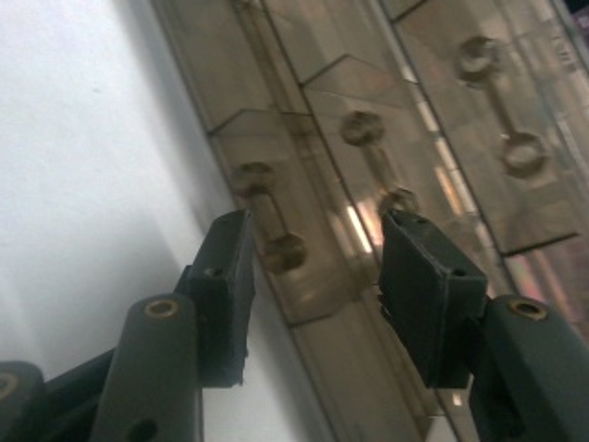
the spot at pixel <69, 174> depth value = 100mm
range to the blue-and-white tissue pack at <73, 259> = not in this picture
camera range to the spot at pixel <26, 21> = 106mm
